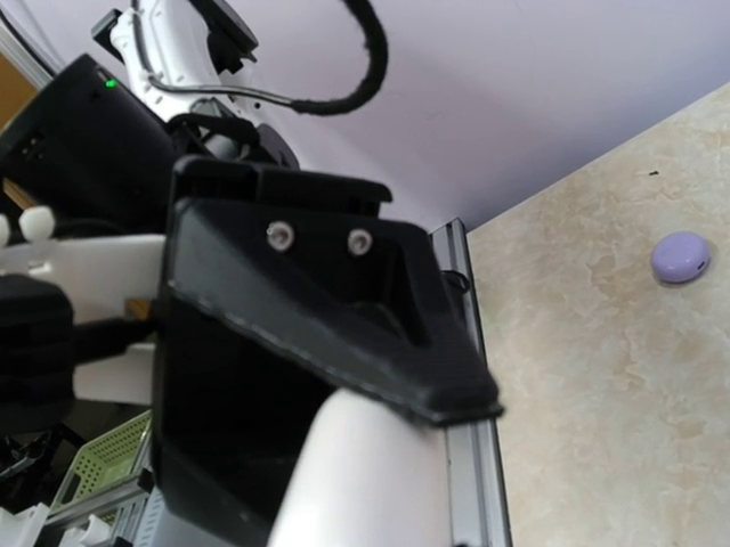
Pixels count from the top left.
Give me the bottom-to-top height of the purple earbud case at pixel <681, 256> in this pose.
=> 2.1 centimeters.
